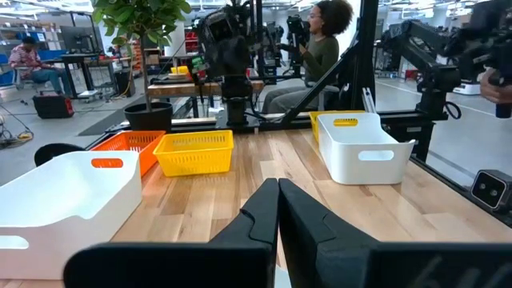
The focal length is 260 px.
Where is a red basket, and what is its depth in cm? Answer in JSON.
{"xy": [139, 141], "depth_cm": 64.0}
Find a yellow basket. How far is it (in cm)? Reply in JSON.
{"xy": [190, 153], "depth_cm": 51.7}
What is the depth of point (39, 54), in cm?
428.8
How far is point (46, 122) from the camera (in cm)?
413.5
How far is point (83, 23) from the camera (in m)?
4.360
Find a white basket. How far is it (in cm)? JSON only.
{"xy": [360, 166], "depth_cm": 44.9}
